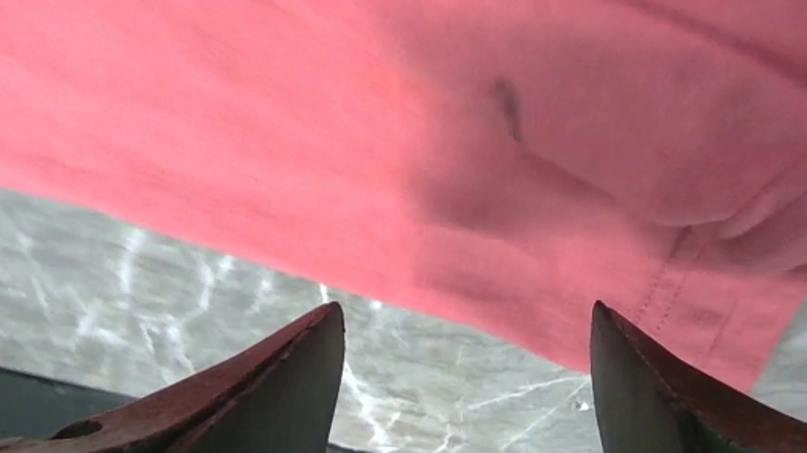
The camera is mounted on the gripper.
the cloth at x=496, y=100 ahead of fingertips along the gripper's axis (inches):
1.4
